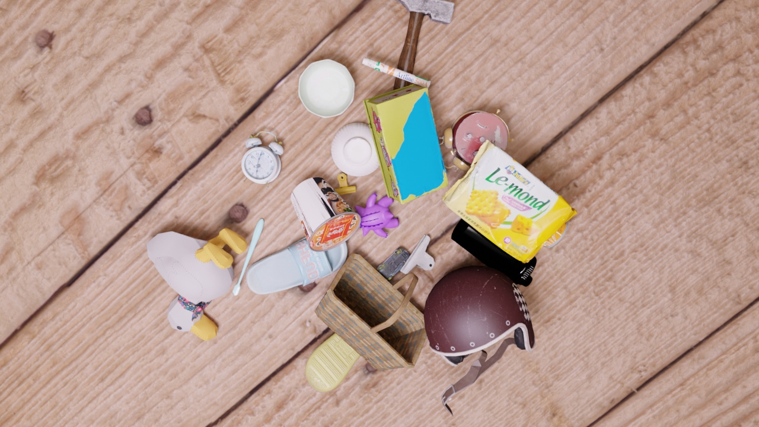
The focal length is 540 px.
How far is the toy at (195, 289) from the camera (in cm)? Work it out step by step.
Edge pixels: (202, 239), (202, 339)
Real span parallel to the image plane ≈ 21.8 cm
Apparent span = 339 - 239 = 100 px
Distance from the camera = focal length · real span / apparent span = 540 · 21.8 / 100 = 117.7 cm
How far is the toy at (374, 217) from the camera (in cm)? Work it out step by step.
Edge pixels: (372, 193), (385, 237)
Real span parallel to the image plane ≈ 10.1 cm
Apparent span = √((385 - 372)² + (237 - 193)²) = 46 px
Distance from the camera = focal length · real span / apparent span = 540 · 10.1 / 46 = 118.6 cm
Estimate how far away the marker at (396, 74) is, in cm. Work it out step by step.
Edge pixels: (362, 60), (429, 85)
Real span parallel to the image plane ≈ 14.9 cm
Apparent span = √((429 - 362)² + (85 - 60)²) = 72 px
Distance from the camera = focal length · real span / apparent span = 540 · 14.9 / 72 = 111.8 cm
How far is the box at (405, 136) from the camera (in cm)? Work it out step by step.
Edge pixels: (393, 90), (421, 196)
Real span parallel to the image plane ≈ 22.8 cm
Apparent span = √((421 - 393)² + (196 - 90)²) = 110 px
Distance from the camera = focal length · real span / apparent span = 540 · 22.8 / 110 = 111.9 cm
